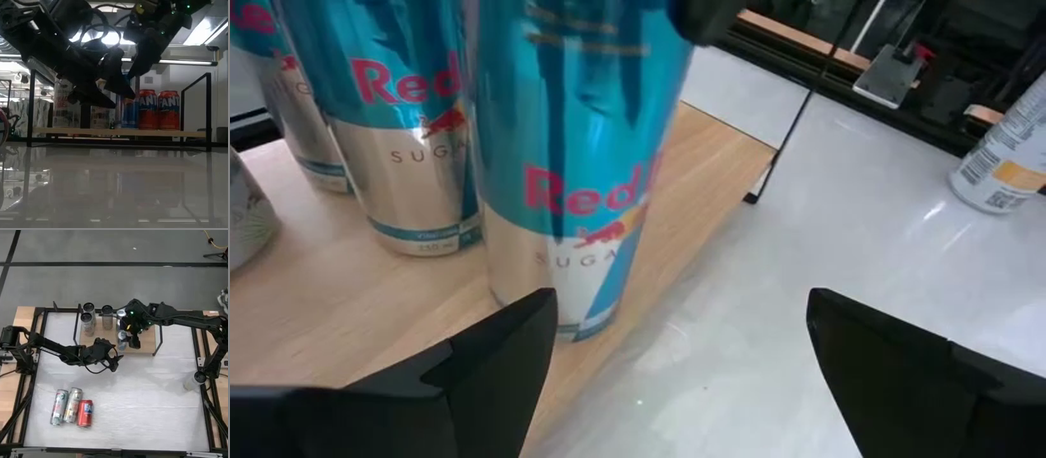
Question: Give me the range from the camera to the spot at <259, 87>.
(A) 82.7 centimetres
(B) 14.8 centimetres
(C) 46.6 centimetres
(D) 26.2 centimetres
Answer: B

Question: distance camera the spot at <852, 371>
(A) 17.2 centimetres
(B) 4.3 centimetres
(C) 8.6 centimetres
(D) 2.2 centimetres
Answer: C

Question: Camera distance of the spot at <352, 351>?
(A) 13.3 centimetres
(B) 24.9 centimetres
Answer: A

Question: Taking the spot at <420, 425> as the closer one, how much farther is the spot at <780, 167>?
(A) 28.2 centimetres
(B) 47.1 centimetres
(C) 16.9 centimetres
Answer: A

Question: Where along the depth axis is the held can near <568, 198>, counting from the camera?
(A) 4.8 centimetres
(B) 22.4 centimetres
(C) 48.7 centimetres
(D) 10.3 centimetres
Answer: D

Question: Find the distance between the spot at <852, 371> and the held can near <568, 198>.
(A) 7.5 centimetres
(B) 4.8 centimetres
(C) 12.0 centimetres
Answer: A

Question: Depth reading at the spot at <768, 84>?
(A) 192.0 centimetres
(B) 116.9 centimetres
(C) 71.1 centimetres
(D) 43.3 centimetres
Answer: D

